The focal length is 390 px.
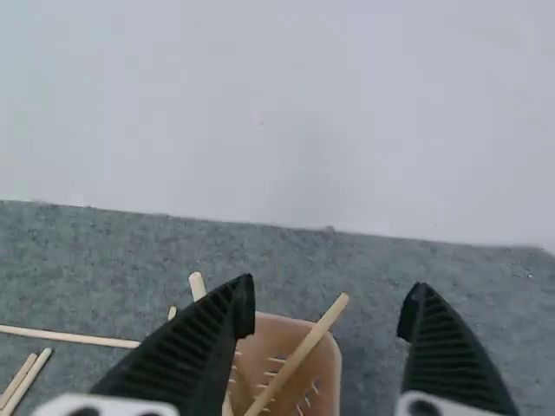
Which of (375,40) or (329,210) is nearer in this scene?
(375,40)

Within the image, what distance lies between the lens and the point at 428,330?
96mm

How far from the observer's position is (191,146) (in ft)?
1.318

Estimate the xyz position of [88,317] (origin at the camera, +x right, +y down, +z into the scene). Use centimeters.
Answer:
(-16.5, 10.1, 35.4)

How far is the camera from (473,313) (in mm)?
413

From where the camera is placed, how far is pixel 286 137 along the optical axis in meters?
0.395

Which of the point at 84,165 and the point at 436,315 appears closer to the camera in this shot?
the point at 436,315

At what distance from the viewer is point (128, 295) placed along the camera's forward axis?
374 mm

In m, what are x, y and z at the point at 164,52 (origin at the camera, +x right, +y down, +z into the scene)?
(-0.092, -0.128, 0.333)

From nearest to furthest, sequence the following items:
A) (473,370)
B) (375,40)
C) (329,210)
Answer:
(473,370) < (375,40) < (329,210)

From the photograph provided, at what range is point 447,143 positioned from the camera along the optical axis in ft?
1.315

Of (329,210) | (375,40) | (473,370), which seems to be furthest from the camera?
(329,210)

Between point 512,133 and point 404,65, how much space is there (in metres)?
0.143

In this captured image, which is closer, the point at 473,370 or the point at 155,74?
the point at 473,370

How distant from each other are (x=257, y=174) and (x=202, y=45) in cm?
14.6

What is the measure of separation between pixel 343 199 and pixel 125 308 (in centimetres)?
25.6

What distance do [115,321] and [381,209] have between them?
30.7 centimetres

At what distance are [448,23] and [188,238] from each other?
31.6 centimetres

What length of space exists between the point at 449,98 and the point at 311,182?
0.517ft

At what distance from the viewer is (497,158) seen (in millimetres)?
415

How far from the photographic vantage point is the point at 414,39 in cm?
32.6

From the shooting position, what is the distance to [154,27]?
31.8cm

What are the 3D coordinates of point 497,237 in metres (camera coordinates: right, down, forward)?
(0.283, 0.042, 0.501)
